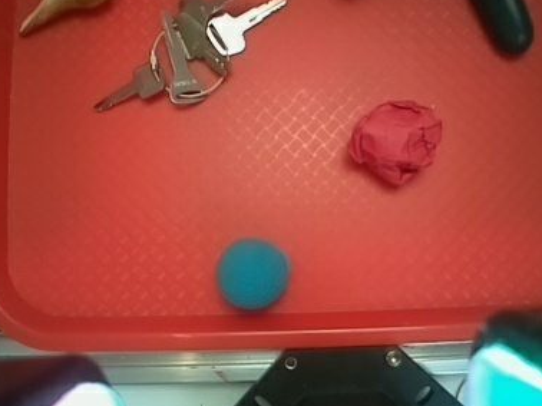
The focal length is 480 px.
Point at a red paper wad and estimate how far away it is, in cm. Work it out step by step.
Position in the image: (396, 139)
Edge pixels: (362, 116), (431, 162)
Size in the image = √((431 − 362)² + (162 − 116)²) = 83 px
True size ≈ 4.6 cm
Depth = focal length × true size / size in the image = 480 × 4.6 / 83 = 26.6 cm
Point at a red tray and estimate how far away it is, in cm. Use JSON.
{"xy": [297, 195], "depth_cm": 29.2}
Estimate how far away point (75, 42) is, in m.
0.296
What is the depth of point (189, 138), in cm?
29.4
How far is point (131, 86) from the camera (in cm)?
29.3
